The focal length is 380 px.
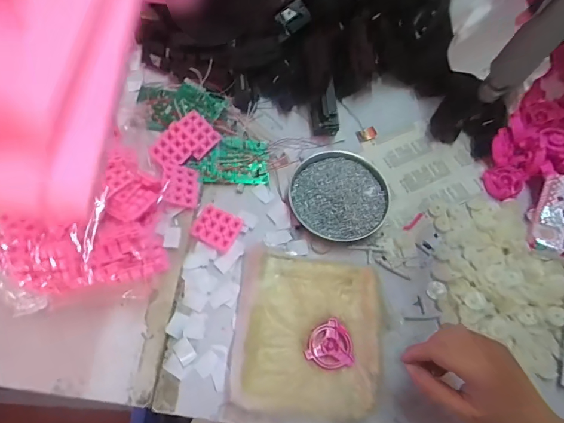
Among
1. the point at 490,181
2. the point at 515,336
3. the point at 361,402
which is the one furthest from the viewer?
the point at 490,181

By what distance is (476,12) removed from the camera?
0.525 metres

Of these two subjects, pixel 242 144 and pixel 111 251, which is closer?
pixel 111 251

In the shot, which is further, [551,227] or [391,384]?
[551,227]

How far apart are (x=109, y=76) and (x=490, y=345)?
14.81 inches

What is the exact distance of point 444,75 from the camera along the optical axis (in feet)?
1.893

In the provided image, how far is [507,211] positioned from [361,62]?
0.296 meters

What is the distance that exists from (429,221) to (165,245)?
0.362 metres

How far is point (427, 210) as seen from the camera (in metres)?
0.553

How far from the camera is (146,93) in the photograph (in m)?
0.589

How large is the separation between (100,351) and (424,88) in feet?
1.940

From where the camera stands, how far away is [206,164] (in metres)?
0.549

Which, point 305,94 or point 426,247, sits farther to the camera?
point 305,94

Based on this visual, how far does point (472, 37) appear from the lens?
0.502m

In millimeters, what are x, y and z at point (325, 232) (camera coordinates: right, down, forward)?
(58, 29, 520)

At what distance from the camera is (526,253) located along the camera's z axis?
1.689 feet

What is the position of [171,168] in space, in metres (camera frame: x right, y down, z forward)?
(-0.153, -0.058, 0.516)

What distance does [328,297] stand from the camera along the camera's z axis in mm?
459

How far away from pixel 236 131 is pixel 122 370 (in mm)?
358

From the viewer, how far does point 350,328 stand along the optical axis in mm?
446

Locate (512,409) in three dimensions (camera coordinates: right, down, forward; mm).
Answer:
(189, 164, 319)

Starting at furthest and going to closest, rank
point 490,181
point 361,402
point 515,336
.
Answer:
point 490,181 > point 515,336 > point 361,402

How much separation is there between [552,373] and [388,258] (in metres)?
0.223
